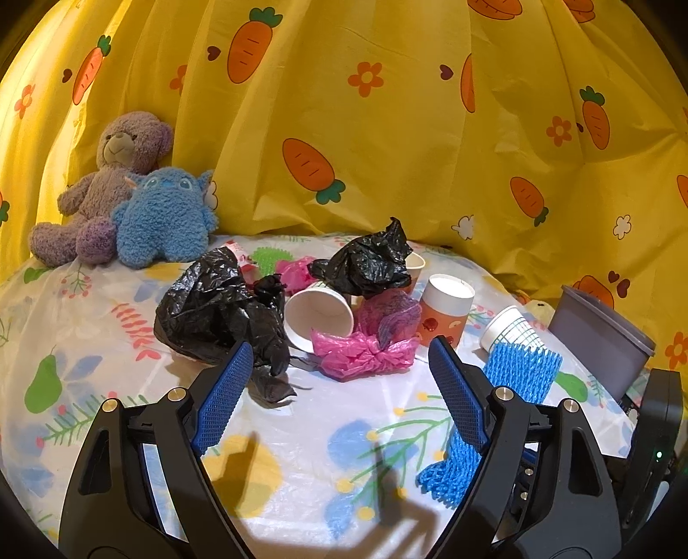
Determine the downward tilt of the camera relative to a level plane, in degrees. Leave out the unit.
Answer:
26
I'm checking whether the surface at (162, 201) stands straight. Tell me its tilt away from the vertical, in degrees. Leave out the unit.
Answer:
46
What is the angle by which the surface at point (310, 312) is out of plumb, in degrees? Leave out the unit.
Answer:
0
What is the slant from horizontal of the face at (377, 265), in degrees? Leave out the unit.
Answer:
31
